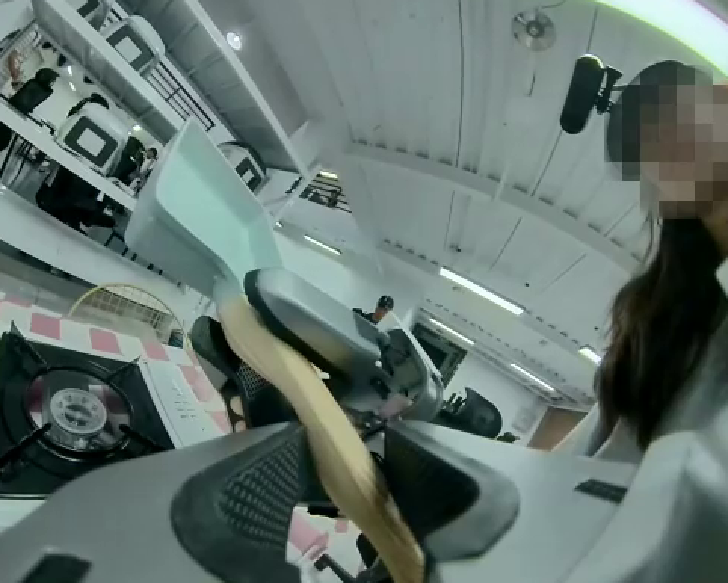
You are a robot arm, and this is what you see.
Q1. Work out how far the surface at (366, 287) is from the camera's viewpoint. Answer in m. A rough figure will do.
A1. Roughly 4.95 m from the viewpoint.

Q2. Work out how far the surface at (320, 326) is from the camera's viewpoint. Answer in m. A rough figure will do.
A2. Roughly 0.10 m from the viewpoint.

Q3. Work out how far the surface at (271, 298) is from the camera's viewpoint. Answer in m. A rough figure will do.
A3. Roughly 0.09 m from the viewpoint.

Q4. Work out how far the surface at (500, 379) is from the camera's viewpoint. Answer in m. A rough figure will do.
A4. Roughly 4.77 m from the viewpoint.

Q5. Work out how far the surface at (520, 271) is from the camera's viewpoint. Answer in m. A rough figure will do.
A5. Roughly 2.67 m from the viewpoint.

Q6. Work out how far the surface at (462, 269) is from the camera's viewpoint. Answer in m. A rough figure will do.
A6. Roughly 3.49 m from the viewpoint.

